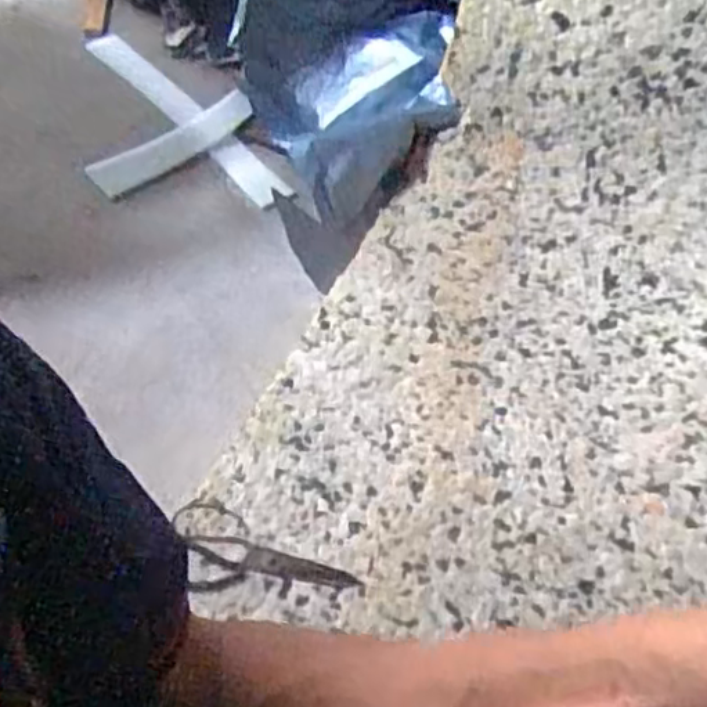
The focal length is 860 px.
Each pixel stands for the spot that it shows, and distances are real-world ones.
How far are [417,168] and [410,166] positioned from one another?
1.1 cm

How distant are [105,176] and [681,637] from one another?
1.273 m

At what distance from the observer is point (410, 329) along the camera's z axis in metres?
1.142

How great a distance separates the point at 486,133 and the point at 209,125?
0.459 metres

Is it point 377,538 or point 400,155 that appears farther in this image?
point 400,155

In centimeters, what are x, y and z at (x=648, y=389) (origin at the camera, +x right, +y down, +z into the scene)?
(37.4, 4.5, 111.1)

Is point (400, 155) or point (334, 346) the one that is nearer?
point (334, 346)

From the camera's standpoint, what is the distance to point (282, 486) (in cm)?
98.3

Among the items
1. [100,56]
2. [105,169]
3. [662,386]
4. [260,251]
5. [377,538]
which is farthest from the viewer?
[100,56]

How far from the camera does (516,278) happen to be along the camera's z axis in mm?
1208

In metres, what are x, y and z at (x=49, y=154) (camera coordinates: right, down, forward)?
(-0.503, -0.330, 1.396)

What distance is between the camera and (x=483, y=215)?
1.257m

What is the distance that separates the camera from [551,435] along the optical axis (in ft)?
3.518

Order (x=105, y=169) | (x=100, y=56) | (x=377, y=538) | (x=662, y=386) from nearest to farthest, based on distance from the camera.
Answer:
(x=377, y=538)
(x=662, y=386)
(x=105, y=169)
(x=100, y=56)

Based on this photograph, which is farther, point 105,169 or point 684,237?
point 105,169

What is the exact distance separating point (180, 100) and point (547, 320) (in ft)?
2.451

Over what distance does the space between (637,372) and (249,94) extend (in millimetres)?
743

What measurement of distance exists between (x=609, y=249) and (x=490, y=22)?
358mm

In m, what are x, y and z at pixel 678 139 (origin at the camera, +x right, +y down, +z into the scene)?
(0.447, -0.295, 1.197)

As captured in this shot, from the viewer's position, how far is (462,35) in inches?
48.13

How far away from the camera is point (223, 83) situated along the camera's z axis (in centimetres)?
148.5

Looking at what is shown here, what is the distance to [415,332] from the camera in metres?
1.140

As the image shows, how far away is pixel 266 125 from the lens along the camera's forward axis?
1.348 m
